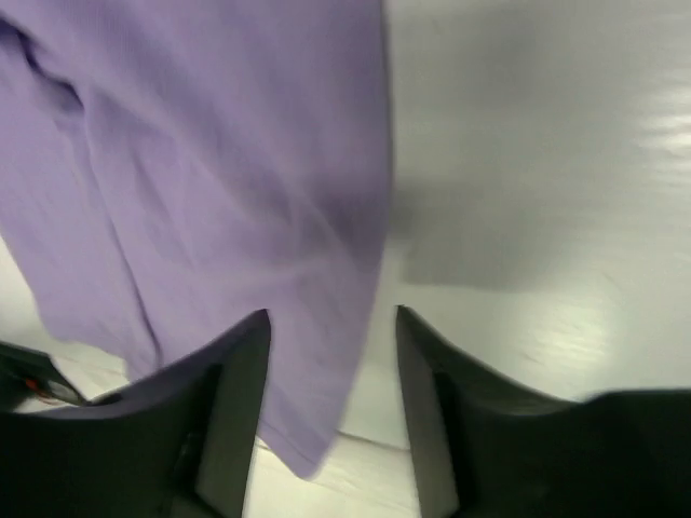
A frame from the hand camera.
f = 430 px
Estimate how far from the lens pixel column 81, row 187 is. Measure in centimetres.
Roughly 19.6 cm.
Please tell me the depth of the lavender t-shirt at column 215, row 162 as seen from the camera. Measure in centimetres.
Roughly 14.7 cm.
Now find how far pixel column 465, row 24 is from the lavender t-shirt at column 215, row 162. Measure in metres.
Roughly 0.091 m.
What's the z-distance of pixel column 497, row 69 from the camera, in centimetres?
Roughly 10.0 cm.
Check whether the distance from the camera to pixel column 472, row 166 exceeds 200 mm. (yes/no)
No.
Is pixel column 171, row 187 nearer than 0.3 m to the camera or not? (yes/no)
Yes.
